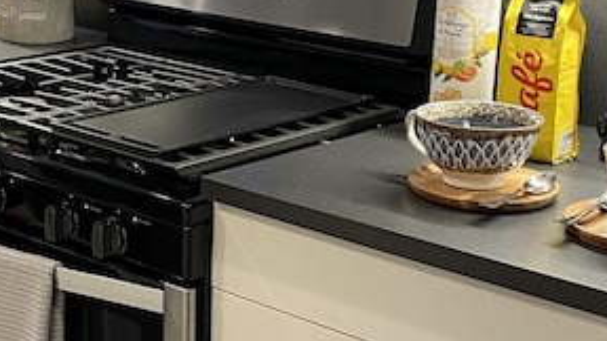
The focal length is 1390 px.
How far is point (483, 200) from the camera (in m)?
1.719
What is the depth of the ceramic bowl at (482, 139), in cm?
171.9
